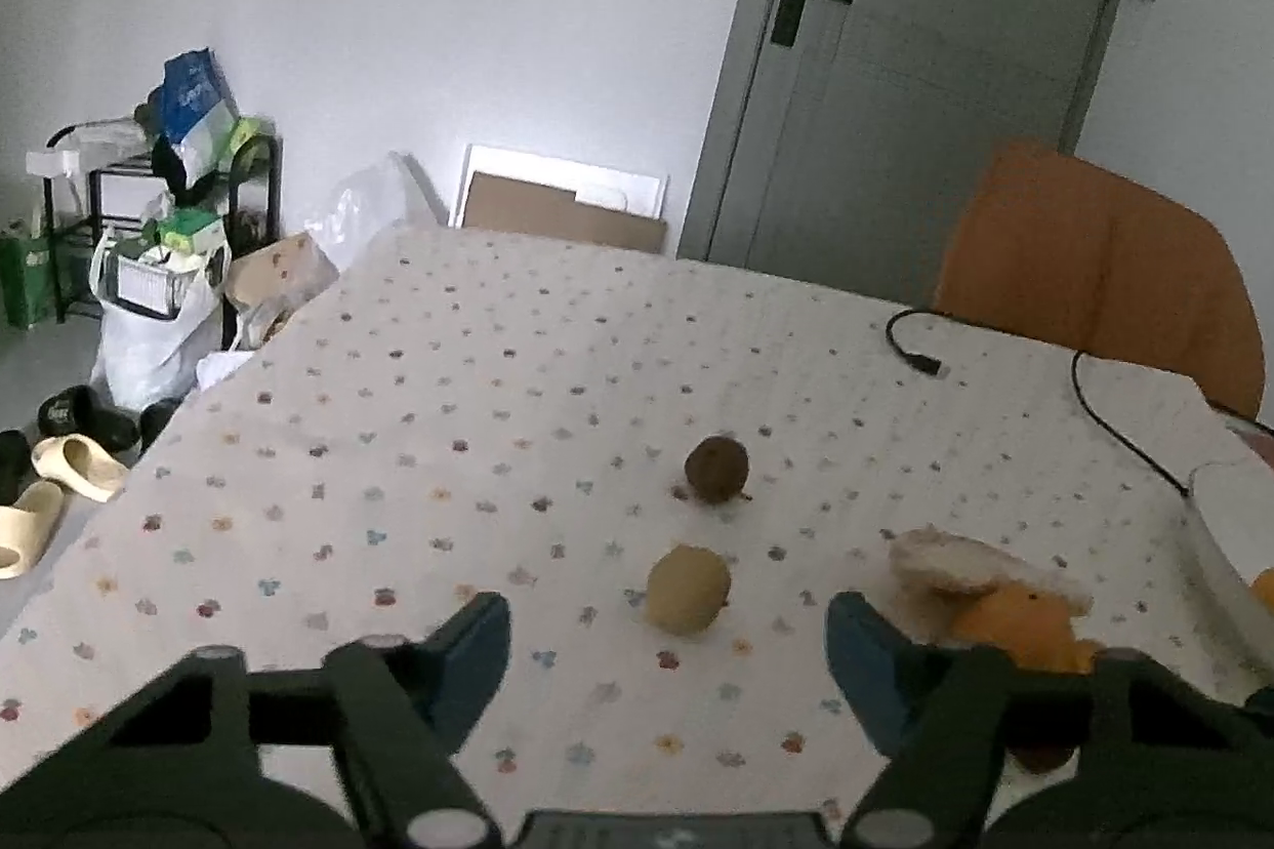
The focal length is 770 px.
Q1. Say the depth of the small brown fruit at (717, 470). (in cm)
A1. 29.2

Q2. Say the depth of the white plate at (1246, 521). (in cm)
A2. 35.2

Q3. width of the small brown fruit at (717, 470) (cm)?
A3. 2.5

